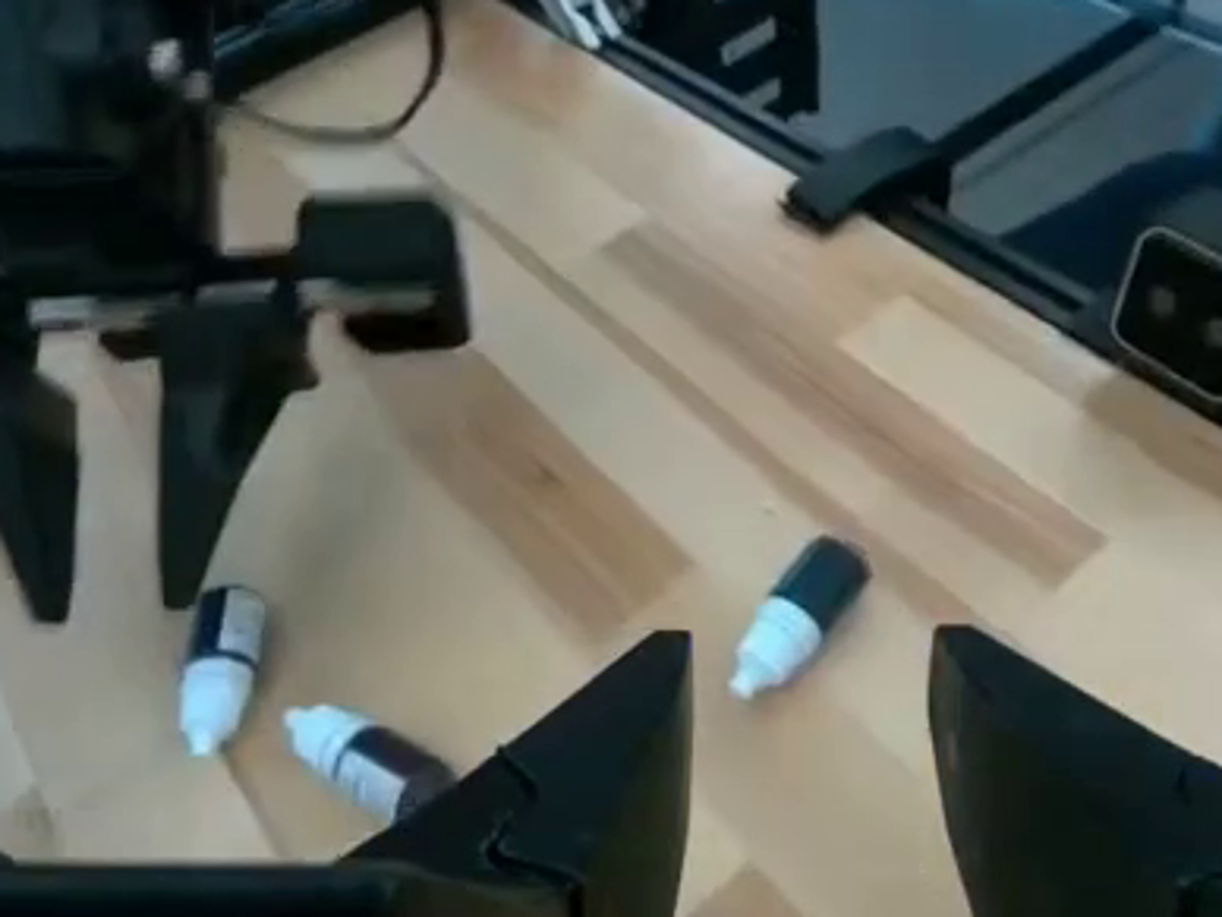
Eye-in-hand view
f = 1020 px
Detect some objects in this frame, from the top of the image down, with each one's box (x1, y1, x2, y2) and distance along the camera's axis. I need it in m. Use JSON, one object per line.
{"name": "small black and white bottle", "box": [731, 536, 869, 700], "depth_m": 0.267}
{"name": "small black and white bottle", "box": [283, 706, 457, 826], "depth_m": 0.247}

